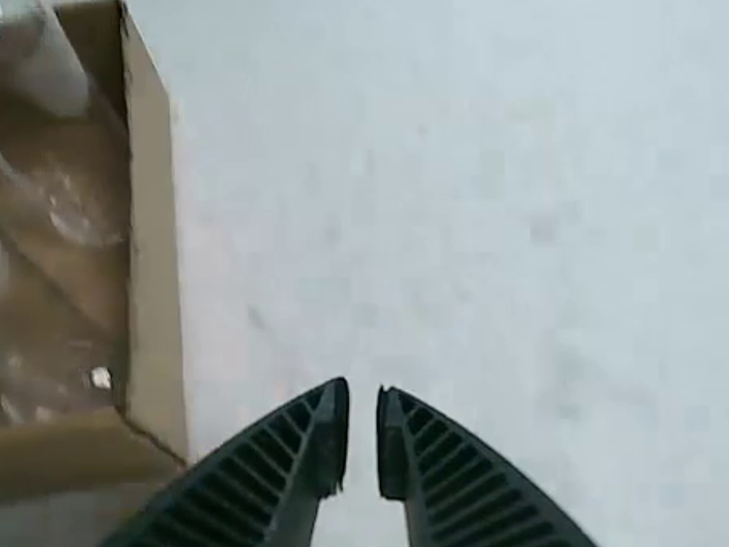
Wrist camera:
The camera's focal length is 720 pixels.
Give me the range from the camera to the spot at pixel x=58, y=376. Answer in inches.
10.7 inches
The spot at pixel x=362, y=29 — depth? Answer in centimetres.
34.7 centimetres
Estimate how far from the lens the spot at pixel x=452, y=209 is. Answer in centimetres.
29.0 centimetres
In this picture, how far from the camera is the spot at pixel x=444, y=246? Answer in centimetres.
28.2 centimetres
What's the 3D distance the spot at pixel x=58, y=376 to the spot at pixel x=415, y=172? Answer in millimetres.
160 millimetres
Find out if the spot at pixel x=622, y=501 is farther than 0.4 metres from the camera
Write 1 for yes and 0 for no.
0
